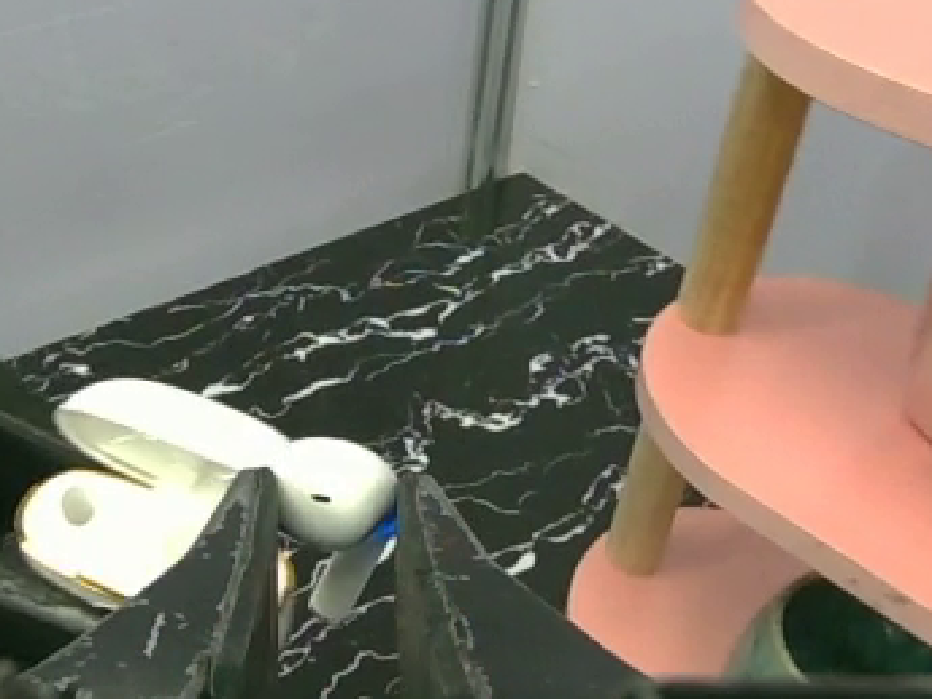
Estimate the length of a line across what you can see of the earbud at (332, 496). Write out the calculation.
Real size ≈ 1.5 cm
Opposite edges: (332, 438), (332, 549)
Apparent size = 549 - 438 = 111 px
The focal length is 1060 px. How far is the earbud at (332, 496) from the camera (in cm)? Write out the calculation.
Distance from the camera = focal length * real size / apparent size = 1060 * 1.5 / 111 = 14.3 cm
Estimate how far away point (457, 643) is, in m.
0.086
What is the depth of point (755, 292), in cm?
50.8
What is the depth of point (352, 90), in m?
0.872
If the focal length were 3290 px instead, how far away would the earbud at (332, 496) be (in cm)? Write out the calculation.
Distance from the camera = focal length * real size / apparent size = 3290 * 1.5 / 111 = 44.5 cm
